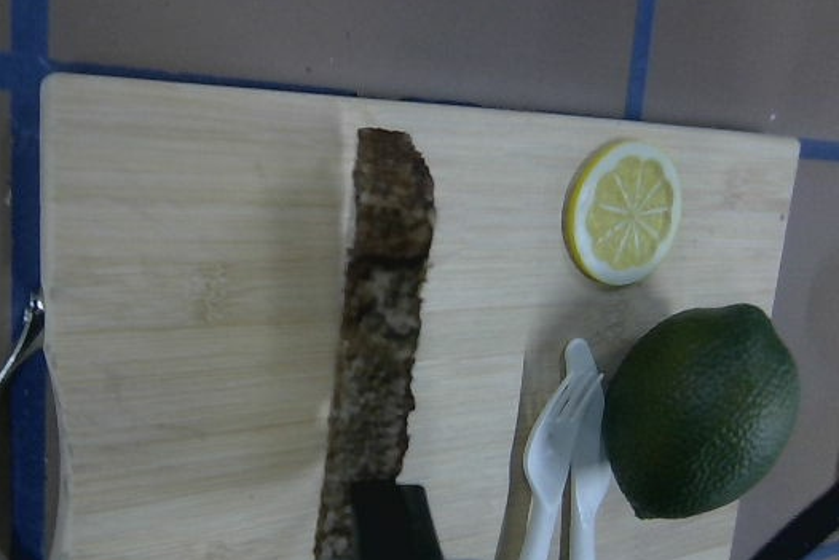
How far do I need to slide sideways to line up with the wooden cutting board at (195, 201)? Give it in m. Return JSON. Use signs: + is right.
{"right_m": -0.054}
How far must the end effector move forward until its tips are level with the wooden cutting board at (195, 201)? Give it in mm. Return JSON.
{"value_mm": 73}
